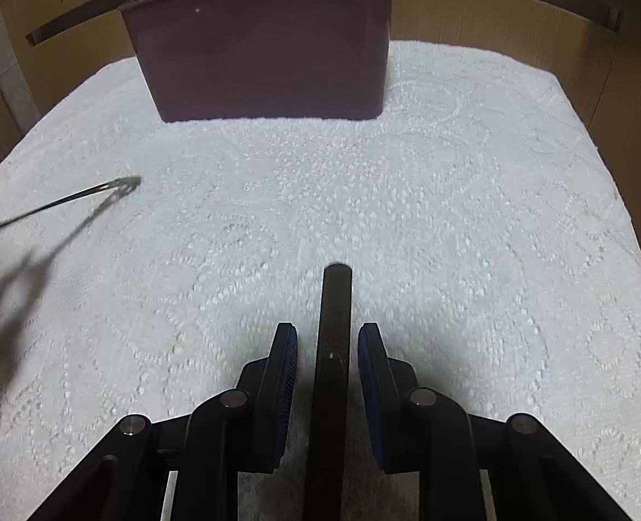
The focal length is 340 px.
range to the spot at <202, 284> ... 14.7 cm
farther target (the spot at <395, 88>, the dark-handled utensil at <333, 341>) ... the spot at <395, 88>
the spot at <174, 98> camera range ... 21.7 cm
